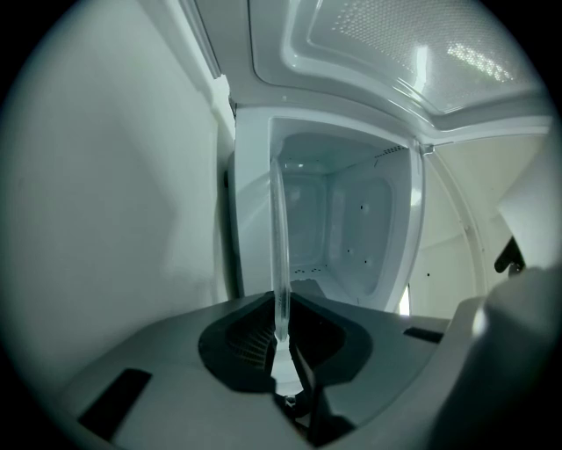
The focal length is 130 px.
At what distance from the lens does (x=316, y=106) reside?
89 millimetres

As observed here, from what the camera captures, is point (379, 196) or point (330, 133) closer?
point (330, 133)

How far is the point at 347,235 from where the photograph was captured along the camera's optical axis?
0.319 m

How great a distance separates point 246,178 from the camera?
99 millimetres

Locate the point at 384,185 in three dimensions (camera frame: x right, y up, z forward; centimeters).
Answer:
(15.9, 6.0, 17.1)

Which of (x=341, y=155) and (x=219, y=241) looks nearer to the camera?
(x=219, y=241)

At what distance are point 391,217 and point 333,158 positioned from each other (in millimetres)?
164

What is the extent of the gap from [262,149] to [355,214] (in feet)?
0.859

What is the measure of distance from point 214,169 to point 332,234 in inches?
13.65

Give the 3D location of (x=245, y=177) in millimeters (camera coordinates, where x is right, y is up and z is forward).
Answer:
(-28, 37, 99)

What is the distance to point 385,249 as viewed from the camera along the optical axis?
176 mm

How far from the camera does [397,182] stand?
0.142 m

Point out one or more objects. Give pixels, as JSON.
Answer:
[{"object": "plate", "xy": [278, 247]}]

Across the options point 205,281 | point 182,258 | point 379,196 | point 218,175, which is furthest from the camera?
point 379,196

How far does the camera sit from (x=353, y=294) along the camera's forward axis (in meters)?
0.246

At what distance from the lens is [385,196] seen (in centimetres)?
17.4

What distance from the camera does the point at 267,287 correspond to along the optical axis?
0.116m

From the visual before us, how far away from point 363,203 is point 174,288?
11.84 inches
